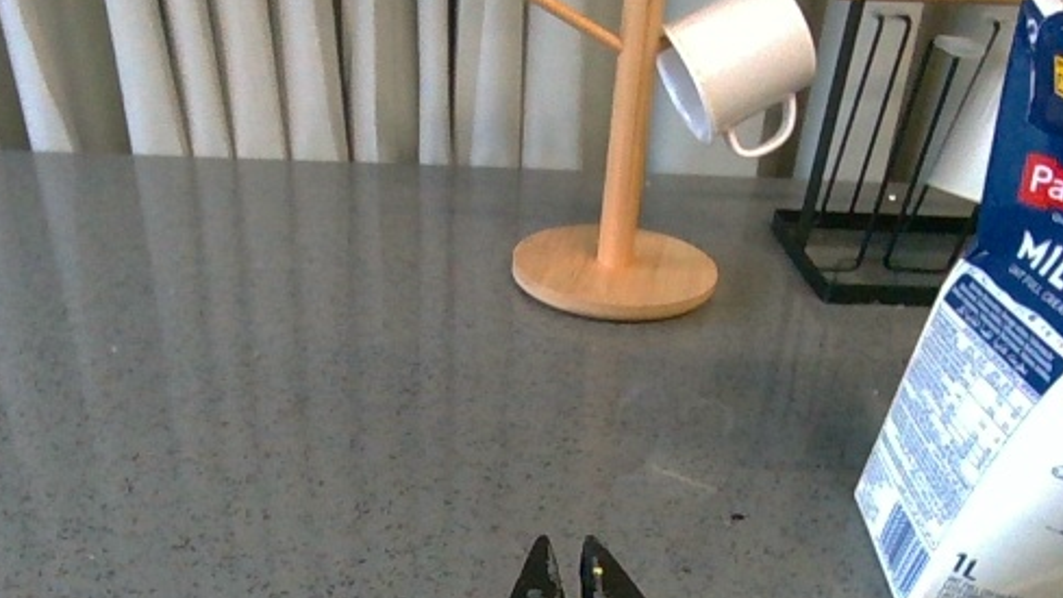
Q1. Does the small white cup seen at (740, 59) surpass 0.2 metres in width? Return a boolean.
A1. False

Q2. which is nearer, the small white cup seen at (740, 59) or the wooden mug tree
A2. The small white cup.

